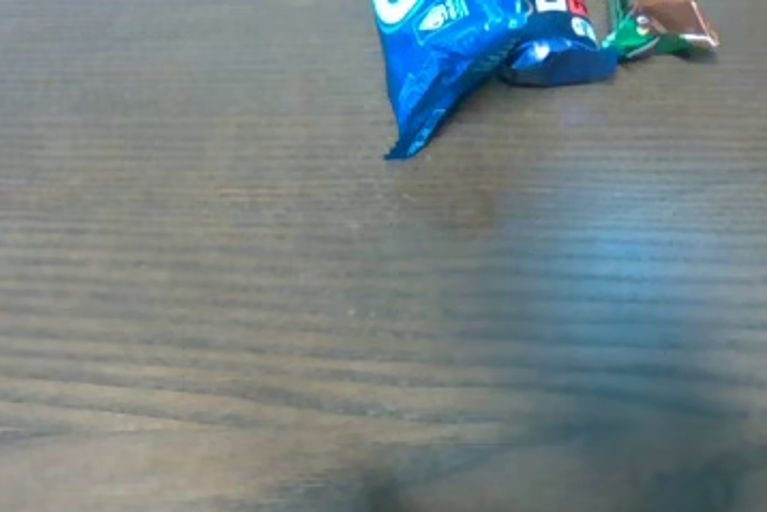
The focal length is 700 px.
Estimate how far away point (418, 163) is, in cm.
22.5
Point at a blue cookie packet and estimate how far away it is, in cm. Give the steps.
Location: (450, 9)
Edges: (386, 62), (512, 47)
Apparent size = sqrt((512 - 386)^2 + (62 - 47)^2) = 127 px
True size: about 3.8 cm
Distance from the camera = focal length * true size / apparent size = 700 * 3.8 / 127 = 20.9 cm
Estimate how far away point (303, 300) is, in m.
0.204
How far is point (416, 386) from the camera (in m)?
0.192
